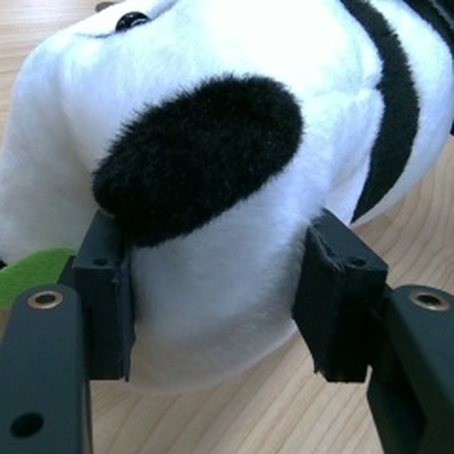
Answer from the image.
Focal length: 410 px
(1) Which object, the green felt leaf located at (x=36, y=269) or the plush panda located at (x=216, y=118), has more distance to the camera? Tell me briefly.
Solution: The more distant is the green felt leaf.
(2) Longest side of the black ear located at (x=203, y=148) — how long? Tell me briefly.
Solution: around 4.4 centimeters
